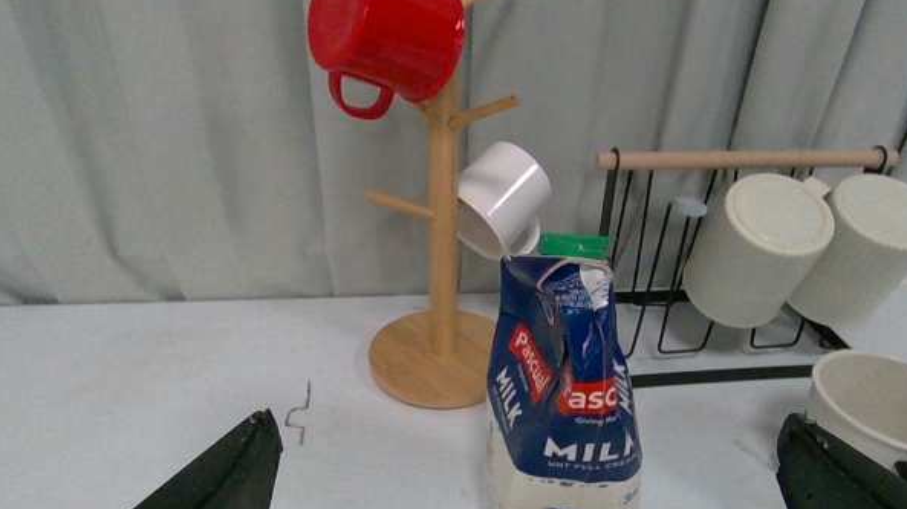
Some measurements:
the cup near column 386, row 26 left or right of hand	left
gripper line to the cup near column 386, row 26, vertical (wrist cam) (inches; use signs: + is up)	1.1
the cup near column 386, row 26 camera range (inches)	13.2
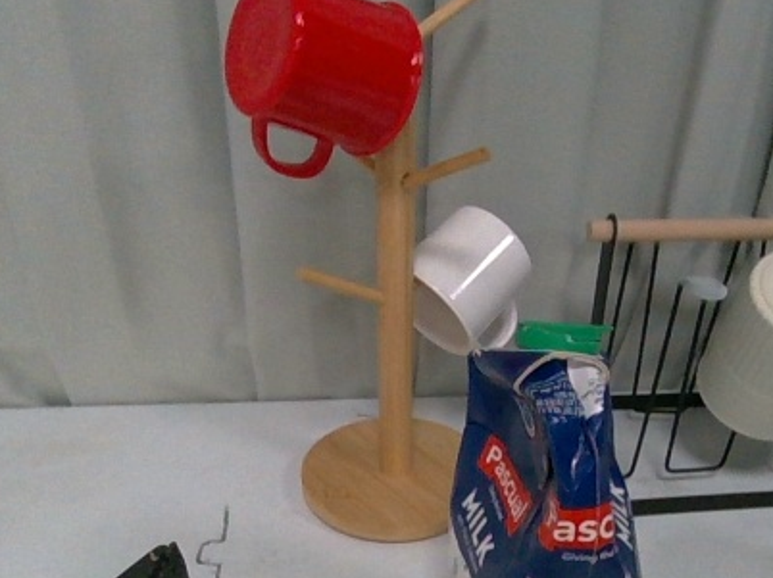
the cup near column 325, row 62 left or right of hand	left
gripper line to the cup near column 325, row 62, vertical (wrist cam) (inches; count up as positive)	1.1
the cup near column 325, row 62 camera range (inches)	13.2
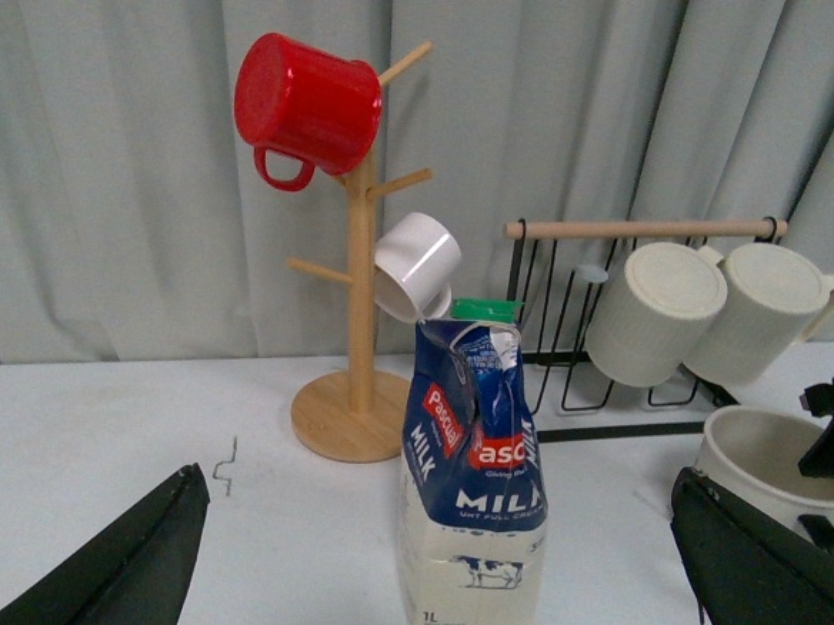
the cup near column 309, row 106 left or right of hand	left
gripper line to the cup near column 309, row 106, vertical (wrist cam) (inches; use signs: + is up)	1.1
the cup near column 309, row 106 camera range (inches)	13.2
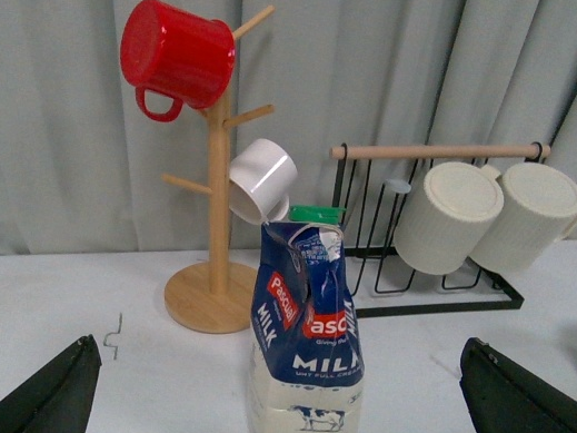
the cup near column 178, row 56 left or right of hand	left
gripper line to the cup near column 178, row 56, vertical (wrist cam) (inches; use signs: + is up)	1.1
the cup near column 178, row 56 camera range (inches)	13.2
